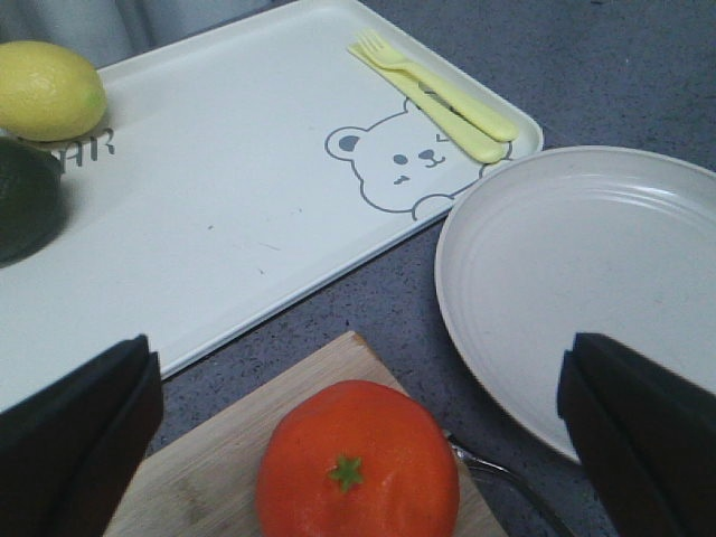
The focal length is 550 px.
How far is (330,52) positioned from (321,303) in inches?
9.12

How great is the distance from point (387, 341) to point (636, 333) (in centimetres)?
12.4

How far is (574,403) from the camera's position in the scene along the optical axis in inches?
4.43

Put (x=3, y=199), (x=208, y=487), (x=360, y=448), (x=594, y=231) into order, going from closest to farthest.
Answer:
1. (x=360, y=448)
2. (x=208, y=487)
3. (x=3, y=199)
4. (x=594, y=231)

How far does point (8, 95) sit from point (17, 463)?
317 millimetres

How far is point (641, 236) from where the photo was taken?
31.7 cm

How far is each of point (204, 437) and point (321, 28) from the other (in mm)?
345

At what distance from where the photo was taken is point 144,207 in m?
0.334

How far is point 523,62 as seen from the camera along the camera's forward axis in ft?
1.416

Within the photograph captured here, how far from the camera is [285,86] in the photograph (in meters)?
0.408

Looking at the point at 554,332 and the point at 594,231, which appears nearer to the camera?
the point at 554,332

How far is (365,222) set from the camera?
32.5cm

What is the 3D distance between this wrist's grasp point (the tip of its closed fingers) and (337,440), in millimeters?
70

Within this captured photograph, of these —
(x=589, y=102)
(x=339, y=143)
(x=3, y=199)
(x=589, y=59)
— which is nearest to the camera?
(x=3, y=199)

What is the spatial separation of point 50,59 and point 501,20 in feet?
1.125

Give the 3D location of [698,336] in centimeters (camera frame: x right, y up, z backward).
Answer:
(16.9, -4.5, -27.7)

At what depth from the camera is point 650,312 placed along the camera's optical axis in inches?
11.27

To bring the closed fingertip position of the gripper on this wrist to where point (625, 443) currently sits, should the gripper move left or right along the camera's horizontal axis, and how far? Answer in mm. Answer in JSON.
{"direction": "right", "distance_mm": 46}

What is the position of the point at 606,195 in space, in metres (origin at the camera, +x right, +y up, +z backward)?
(0.147, 0.030, -0.328)

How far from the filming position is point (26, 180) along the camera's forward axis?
28.6 centimetres

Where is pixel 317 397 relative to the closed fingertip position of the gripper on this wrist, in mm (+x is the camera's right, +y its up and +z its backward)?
(-14, -22, -82)

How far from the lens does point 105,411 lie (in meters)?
0.097

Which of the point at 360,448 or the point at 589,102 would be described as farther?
the point at 589,102

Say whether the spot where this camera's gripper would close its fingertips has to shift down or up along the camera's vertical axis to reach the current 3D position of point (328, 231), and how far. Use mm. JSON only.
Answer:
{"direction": "up", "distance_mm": 42}

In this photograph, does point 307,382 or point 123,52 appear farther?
point 123,52

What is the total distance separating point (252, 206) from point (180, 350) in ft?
0.342

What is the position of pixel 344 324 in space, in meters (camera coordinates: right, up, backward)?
(-0.008, -0.041, -0.285)
